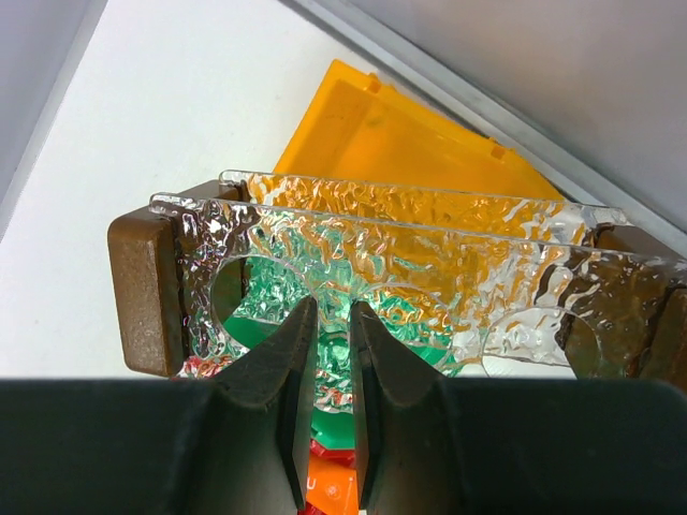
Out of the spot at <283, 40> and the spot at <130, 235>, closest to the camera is the spot at <130, 235>.
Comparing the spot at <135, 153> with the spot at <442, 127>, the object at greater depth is the spot at <135, 153>.
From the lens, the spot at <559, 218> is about 6.9in away.
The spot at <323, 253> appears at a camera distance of 5.3in.
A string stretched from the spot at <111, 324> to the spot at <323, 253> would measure 16.2in.
